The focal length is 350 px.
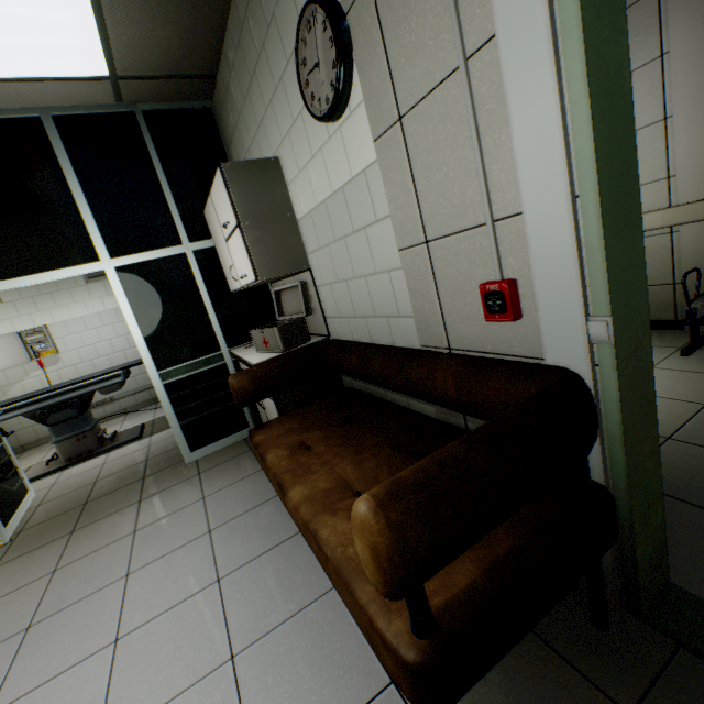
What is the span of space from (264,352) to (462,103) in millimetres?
2185

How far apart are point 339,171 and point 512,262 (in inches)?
45.8

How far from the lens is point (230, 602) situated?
1.77 meters

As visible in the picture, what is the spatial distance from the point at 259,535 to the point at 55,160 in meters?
3.40

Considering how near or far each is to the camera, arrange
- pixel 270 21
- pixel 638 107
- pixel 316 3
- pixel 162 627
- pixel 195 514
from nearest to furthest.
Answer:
pixel 316 3
pixel 162 627
pixel 270 21
pixel 195 514
pixel 638 107

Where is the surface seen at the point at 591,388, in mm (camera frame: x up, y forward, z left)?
(-113, 1075, -731)

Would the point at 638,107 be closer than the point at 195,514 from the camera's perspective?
No

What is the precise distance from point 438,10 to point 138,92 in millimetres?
3020

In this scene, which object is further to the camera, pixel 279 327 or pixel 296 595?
pixel 279 327

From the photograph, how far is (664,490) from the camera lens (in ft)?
5.65

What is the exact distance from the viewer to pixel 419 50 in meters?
1.22

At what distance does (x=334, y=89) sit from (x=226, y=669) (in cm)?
253

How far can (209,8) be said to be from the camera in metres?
2.34

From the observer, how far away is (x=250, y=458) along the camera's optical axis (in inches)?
130

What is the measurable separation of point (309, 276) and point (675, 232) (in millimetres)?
3412

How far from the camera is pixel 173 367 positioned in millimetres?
3445

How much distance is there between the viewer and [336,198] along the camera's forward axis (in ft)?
6.69

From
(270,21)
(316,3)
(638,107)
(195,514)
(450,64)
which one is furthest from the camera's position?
(638,107)

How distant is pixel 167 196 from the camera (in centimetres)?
329

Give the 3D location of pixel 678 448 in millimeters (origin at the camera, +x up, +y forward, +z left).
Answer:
(-537, 1965, -1821)

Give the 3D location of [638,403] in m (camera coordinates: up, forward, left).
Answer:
(-0.16, 1.09, -0.89)

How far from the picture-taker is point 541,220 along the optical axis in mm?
1032

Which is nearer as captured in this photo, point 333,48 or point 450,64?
point 450,64
